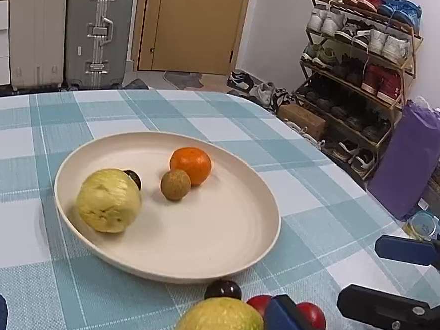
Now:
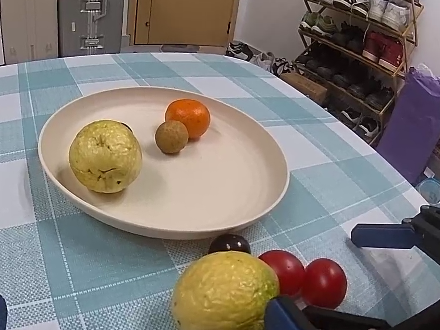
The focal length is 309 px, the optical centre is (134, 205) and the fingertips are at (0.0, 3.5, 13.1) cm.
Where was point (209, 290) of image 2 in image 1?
out of view
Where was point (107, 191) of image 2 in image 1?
[110, 231]
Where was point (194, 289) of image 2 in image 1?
out of view
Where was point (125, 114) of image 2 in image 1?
[132, 158]
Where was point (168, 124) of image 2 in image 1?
[172, 173]
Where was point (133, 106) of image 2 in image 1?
[140, 149]
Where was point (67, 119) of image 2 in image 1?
[80, 162]
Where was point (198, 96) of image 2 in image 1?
[201, 142]
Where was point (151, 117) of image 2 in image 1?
[156, 161]
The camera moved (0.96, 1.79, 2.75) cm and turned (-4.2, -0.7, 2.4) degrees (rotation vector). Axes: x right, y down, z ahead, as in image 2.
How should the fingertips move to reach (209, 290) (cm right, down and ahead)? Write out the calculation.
Same point in image 1: out of view, so can't triangulate
Estimated depth ≈ 13.8 cm
Right of the camera ≈ 3.5 cm
Down from the camera ≈ 4.0 cm
Offset = (right, down, depth) - fingertips = (3.5, 4.0, 13.8) - (0.0, 3.5, 13.1) = (3.5, 0.5, 0.7) cm
Would the fingertips close on that exact spot? maybe
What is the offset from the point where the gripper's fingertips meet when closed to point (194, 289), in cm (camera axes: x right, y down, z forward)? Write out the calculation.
Same point in image 1: out of view, so can't triangulate
Estimated depth ≈ 14.3 cm
Right of the camera ≈ 2.9 cm
Down from the camera ≈ 4.1 cm
Offset = (right, down, depth) - fingertips = (2.9, 4.1, 14.3) - (0.0, 3.5, 13.1) = (2.9, 0.6, 1.2) cm
Would the fingertips close on that exact spot? maybe
